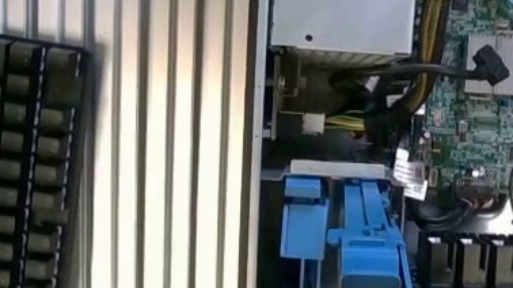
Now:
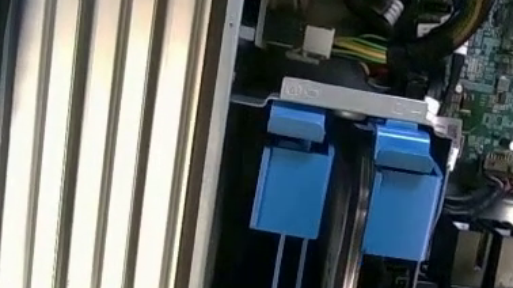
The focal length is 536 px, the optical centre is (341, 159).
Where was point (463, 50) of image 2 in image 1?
[421, 111]
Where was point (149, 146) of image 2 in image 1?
[198, 202]
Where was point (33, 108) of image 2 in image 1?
[109, 183]
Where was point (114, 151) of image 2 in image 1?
[172, 209]
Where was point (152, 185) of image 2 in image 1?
[203, 232]
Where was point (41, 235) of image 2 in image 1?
[122, 279]
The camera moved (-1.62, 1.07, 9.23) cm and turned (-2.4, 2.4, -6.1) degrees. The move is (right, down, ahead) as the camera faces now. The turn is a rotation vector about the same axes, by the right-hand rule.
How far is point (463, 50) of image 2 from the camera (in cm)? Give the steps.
Same point in image 1: (421, 111)
Lens distortion: small
Corrected for the turn = (421, 111) rotated by (2.4, -2.4, 6.1) degrees = (404, 96)
Shift in x = 404 - 463 = -59 px
Pixels from centre = 404 - 341 = 63 px
Depth = (focal length · move right - pixels from centre · move ahead) / shift = (536 · (-1.62) - 63 · 9.23) / (-59) = (-868.32 - 581.49) / (-59) = -1449.81 / (-59) = 24.6 cm
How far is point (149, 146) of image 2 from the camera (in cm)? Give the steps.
Same point in image 1: (198, 202)
Lens distortion: small
Corrected for the turn = (198, 202) rotated by (2.4, -2.4, 6.1) degrees = (171, 163)
Shift in x = 171 - 149 = 22 px
Pixels from centre = 171 - 341 = -170 px
Depth = (focal length · move right - pixels from centre · move ahead) / shift = (536 · (-1.62) - (-170) · 9.23) / 22 = (-868.32 - (-1569.1)) / 22 = 700.78 / 22 = 31.9 cm
